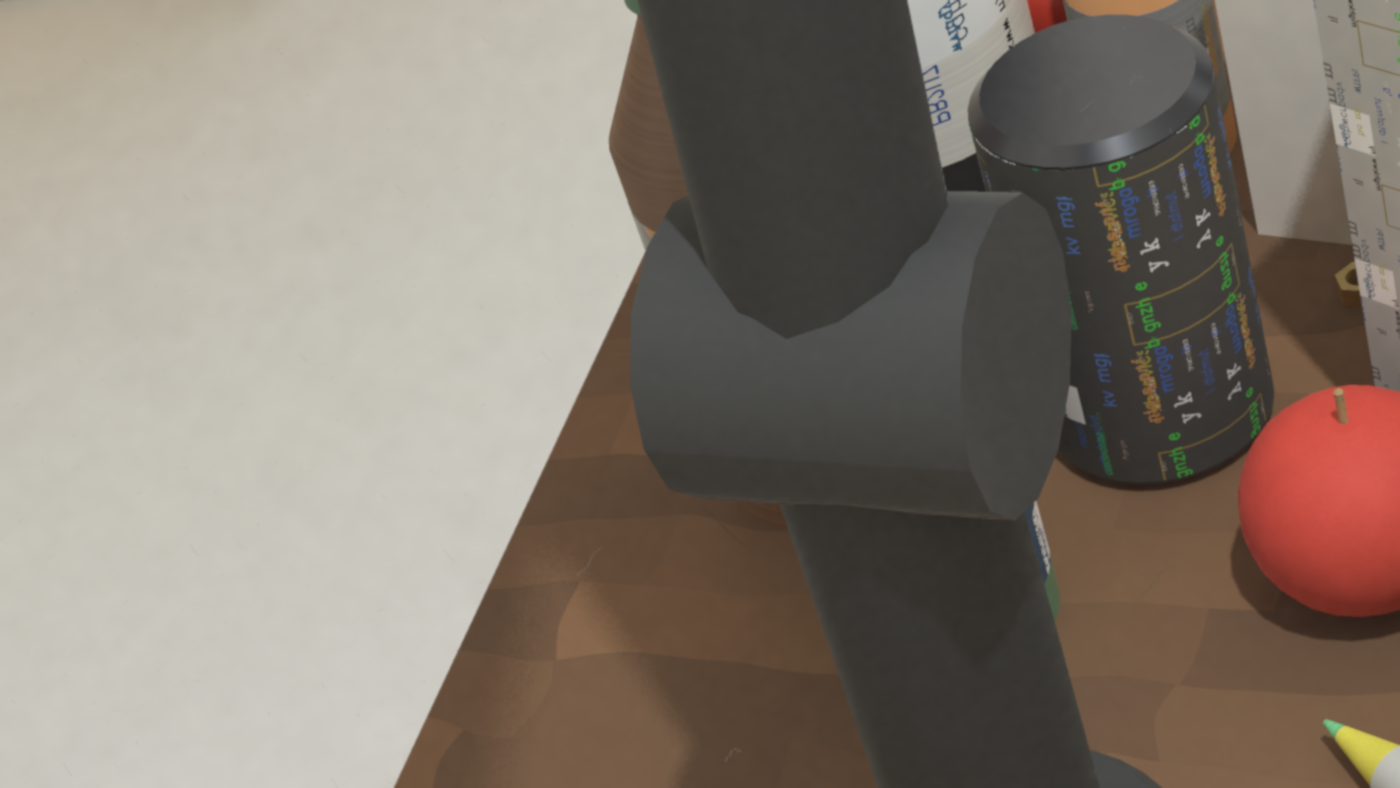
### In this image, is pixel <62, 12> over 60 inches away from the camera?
Yes

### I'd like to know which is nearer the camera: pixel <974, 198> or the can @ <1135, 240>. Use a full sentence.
Between the can @ <1135, 240> and pixel <974, 198>, the nearer to the camera turns out to be pixel <974, 198>.

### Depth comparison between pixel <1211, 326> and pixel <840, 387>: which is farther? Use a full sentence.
Comparing how far pixel <1211, 326> and pixel <840, 387> are from the camera, the farther is pixel <1211, 326>.

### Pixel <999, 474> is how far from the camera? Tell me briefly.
Pixel <999, 474> sits 21.8 inches from the camera.

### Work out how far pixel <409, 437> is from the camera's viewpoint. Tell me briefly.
Pixel <409, 437> lies at roughly 77.7 inches from the camera.

